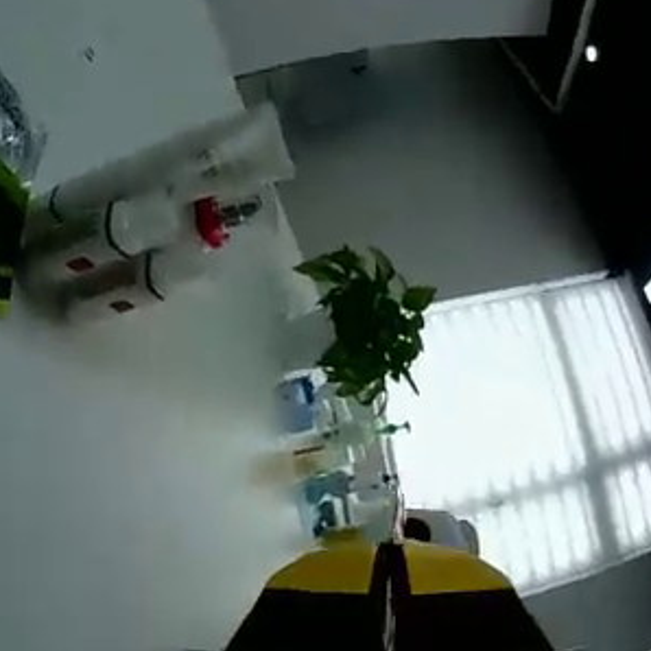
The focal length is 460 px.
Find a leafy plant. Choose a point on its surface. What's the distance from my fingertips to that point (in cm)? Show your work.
Where the fingertips would meet: pixel (374, 509), depth ≈ 12.4 cm
Leafy plant: pixel (374, 311), depth ≈ 104.3 cm
Ahead = object depth - fingertip depth = 104.3 - 12.4 = 91.9 cm
Right of the fingertips ≈ -1.7 cm
Down from the fingertips ≈ -9.5 cm
Total distance = sqrt(ahead^2 + right^2 + down^2) = sqrt(91.9^2 + (-1.7)^2 + (-9.5)^2) = 92.4 cm
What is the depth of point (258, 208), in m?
0.291
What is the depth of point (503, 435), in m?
2.391
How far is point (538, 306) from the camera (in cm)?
263.4
